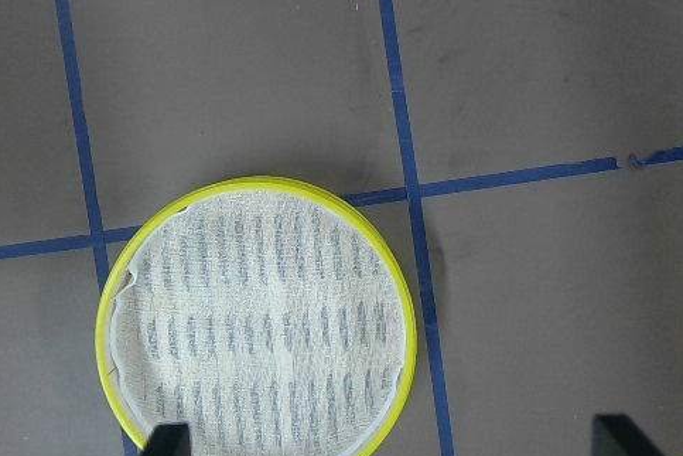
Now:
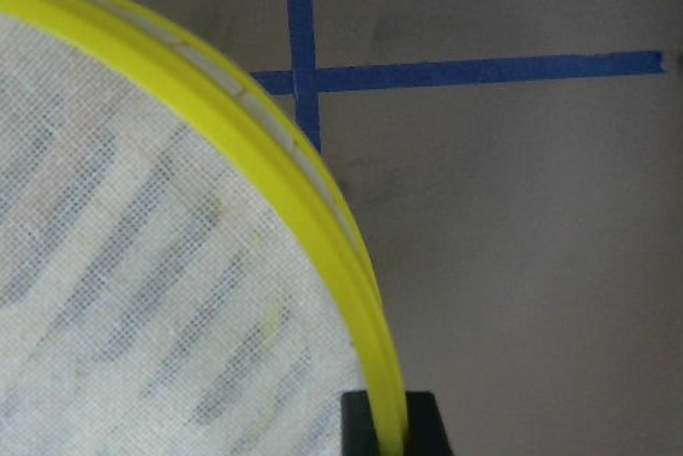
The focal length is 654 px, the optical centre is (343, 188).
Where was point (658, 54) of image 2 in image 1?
[613, 158]
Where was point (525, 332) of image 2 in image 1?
[564, 336]
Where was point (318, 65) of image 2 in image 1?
[420, 182]
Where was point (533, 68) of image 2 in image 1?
[541, 173]
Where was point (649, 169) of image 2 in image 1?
[623, 225]
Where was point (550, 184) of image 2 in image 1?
[563, 240]
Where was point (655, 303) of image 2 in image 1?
[646, 312]
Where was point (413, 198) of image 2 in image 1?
[482, 254]
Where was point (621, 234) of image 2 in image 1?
[613, 267]
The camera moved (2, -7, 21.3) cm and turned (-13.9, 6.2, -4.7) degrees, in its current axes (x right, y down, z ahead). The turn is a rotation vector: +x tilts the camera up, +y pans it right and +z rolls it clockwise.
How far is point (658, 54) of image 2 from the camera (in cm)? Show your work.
Match in image 1: (613, 158)
Lens distortion: small
Without the rotation = (613, 158) rotated by (13.9, -6.2, 4.7) degrees = (549, 18)
Parallax in x = 549 - 658 = -109 px
Pixels from centre = 549 - 343 = 206 px
Depth = (focal length * move right - pixels from centre * move ahead) / parallax = (654 * 2 - 206 * 21.3) / (-109) = (1308 - 4387.8) / (-109) = -3079.8 / (-109) = 28.3 cm
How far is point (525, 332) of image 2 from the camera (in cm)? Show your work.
Match in image 1: (564, 336)
Lens distortion: small
Without the rotation = (564, 336) rotated by (13.9, -6.2, 4.7) degrees = (477, 187)
Parallax in y = 187 - 332 = -145 px
Pixels from centre = 187 - 188 = -1 px
Depth = (focal length * move down - pixels from centre * move ahead) / parallax = (654 * (-7) - (-1) * 21.3) / (-145) = (-4578 - (-21.3)) / (-145) = -4556.7 / (-145) = 31.4 cm
